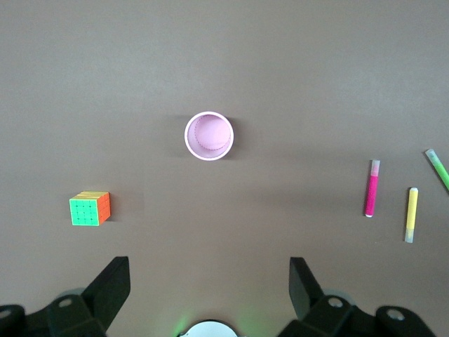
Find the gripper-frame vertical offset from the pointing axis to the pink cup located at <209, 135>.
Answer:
Shift 10.1 centimeters up.
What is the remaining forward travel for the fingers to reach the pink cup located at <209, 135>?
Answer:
That'd be 43.3 centimeters.
